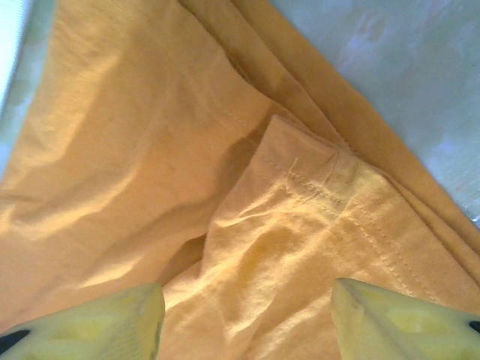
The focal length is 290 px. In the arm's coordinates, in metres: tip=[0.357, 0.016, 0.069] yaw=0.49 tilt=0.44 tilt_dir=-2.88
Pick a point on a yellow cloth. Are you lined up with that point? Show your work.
Yellow cloth: pixel (160, 95)
Spot straight below the gripper: (289, 229)
Offset right in the picture ≈ -0.068 m
Offset up in the picture ≈ 0.059 m
Picture right, in the arm's axes = (cos(yaw), sin(yaw)) = (cos(0.49), sin(0.49)) = (0.882, 0.471)
Picture up, in the arm's axes = (-sin(yaw), cos(yaw)) = (-0.471, 0.882)
Move = offset right × picture right + offset up × picture up = -0.068 × (0.882, 0.471) + 0.059 × (-0.471, 0.882) = (-0.088, 0.020) m
New position = tip + move = (0.357, 0.016) + (-0.088, 0.020) = (0.269, 0.036) m
Length of the move = √((-0.088)² + 0.020²) = 0.090 m
Lined up (within 0.02 m)? 0.090 ≥ 0.02, so no
